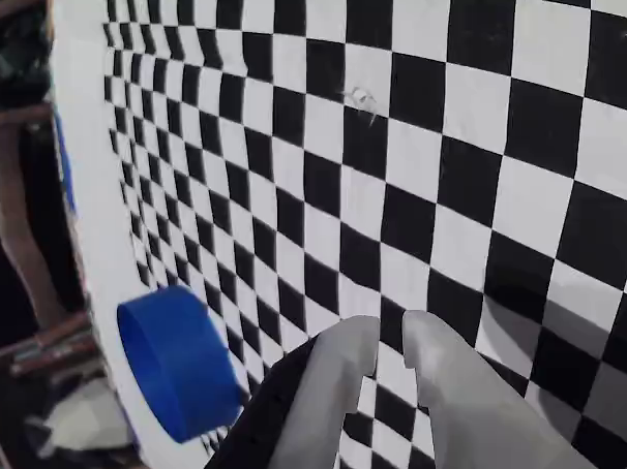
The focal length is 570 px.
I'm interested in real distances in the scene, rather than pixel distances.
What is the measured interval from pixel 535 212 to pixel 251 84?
12.5 centimetres

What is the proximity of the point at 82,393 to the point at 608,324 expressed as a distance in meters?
1.428

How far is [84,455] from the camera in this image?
1305 mm

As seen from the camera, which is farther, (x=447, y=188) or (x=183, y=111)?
(x=183, y=111)

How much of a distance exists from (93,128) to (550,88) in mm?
389

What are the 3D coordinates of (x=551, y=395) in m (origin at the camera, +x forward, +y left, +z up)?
(0.138, -0.064, -0.044)

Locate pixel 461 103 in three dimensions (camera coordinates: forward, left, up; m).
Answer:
(0.137, -0.037, 0.033)

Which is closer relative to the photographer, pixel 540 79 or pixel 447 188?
pixel 540 79

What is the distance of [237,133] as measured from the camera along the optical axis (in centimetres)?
23.1

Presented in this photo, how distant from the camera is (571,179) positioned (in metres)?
0.118

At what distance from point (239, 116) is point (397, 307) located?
0.102 m

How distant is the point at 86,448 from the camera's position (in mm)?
1271

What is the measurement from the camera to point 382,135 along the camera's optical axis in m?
0.164

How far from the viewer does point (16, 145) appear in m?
0.738

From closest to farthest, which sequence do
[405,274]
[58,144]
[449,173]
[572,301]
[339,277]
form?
[572,301]
[449,173]
[405,274]
[339,277]
[58,144]

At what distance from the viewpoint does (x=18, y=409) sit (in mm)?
1224

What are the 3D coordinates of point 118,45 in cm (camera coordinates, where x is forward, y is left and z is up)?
(33.1, 13.0, 12.3)

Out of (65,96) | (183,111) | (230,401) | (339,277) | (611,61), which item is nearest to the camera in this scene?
(611,61)

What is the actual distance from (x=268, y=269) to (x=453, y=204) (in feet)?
0.364

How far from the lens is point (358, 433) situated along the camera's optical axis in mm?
227

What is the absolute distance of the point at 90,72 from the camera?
395 mm

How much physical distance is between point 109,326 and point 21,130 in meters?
0.399

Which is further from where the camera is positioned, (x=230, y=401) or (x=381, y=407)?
(x=230, y=401)
